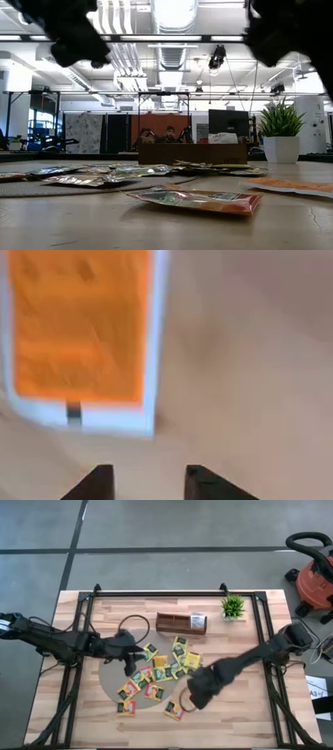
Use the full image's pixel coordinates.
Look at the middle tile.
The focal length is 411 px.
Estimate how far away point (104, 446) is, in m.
0.189
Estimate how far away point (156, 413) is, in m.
0.177
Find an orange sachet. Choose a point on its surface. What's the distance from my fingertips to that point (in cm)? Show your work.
Where the fingertips would meet: at (158, 488), depth: about 10.9 cm
Orange sachet: at (80, 319), depth: about 15.9 cm
Ahead = object depth - fingertip depth = 15.9 - 10.9 = 5.0 cm
Right of the fingertips: about -2.5 cm
Down from the fingertips: about -5.7 cm
Distance = sqrt(ahead^2 + right^2 + down^2) = sqrt(5.0^2 + (-2.5)^2 + (-5.7)^2) = 8.0 cm
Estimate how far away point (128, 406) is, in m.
0.173
